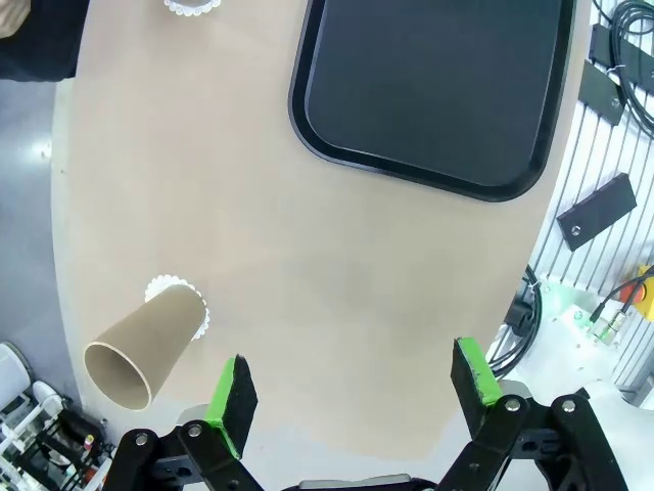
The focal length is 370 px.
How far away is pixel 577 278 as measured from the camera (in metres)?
0.51

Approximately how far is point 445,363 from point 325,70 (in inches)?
14.42

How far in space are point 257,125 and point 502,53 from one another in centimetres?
26.4

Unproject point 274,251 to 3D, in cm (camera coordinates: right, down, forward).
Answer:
(-5.6, 0.3, 41.3)

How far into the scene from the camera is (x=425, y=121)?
0.34 metres

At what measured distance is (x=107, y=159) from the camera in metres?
0.40

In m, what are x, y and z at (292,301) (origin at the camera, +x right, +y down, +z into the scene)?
(-0.037, 0.062, 0.432)

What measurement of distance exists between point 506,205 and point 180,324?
1.242 ft

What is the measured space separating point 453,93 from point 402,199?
12.1cm

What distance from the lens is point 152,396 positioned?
0.31 meters

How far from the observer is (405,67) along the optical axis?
32.4 cm

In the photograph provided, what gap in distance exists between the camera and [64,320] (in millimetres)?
1705

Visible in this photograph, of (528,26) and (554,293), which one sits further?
(554,293)

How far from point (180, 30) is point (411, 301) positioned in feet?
1.32

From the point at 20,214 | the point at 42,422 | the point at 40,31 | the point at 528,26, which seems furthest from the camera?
the point at 42,422

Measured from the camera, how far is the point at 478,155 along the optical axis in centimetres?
34.3

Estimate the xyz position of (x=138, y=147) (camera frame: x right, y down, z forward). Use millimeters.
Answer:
(-222, -120, 393)

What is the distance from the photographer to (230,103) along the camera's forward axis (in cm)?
36.2

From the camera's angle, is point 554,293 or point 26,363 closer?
point 554,293

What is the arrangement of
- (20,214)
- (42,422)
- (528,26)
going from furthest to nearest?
(42,422) → (20,214) → (528,26)

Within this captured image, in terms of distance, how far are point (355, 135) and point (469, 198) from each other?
0.13 meters

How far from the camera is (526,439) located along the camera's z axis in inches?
3.30

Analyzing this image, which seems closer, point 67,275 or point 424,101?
point 424,101
